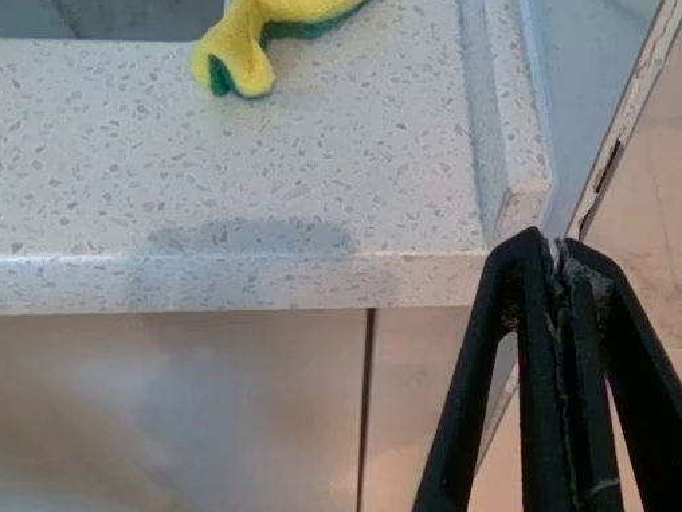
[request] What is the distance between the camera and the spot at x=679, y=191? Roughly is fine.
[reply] 0.21 meters
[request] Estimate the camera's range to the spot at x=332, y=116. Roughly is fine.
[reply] 0.32 meters
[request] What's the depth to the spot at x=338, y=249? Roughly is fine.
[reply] 0.29 meters
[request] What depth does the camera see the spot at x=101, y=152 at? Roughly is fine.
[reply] 0.32 meters
